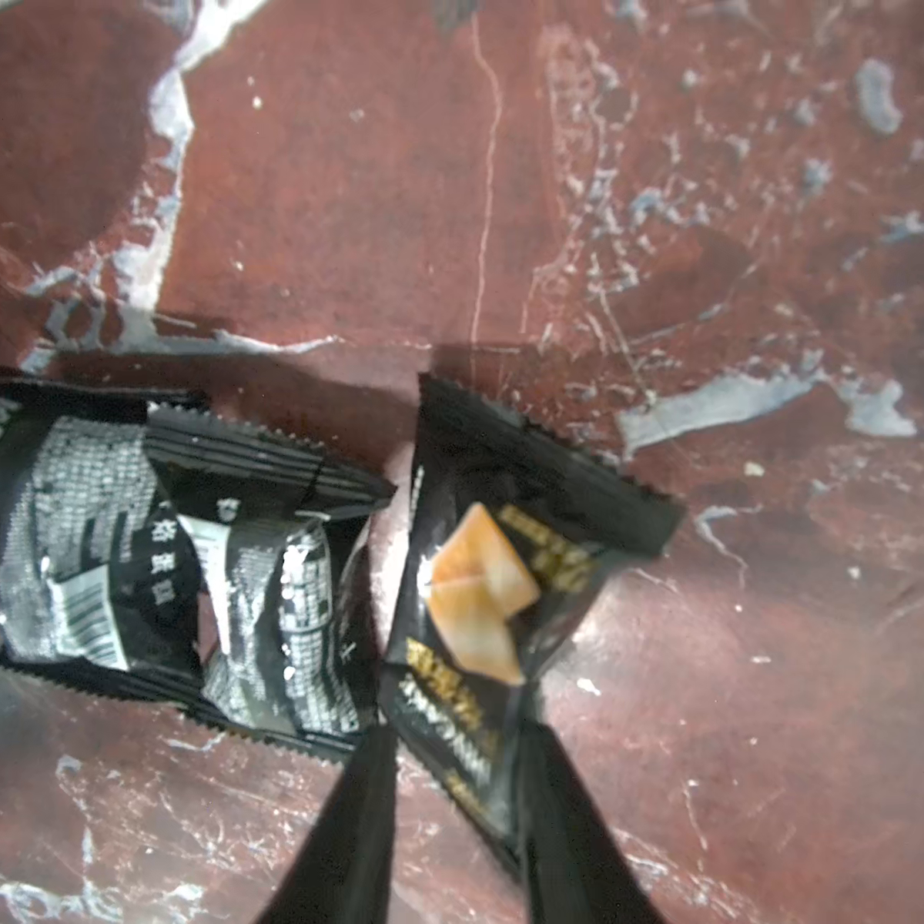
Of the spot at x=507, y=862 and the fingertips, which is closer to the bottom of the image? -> The spot at x=507, y=862 is closer to the bottom edge than the fingertips.
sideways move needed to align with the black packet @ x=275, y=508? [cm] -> 3.6cm left, approximately.
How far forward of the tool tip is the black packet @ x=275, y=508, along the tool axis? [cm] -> Approximately 2.4cm.
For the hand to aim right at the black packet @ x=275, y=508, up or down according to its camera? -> The answer is up.
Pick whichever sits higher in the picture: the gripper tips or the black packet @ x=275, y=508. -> The black packet @ x=275, y=508 is higher in the picture.
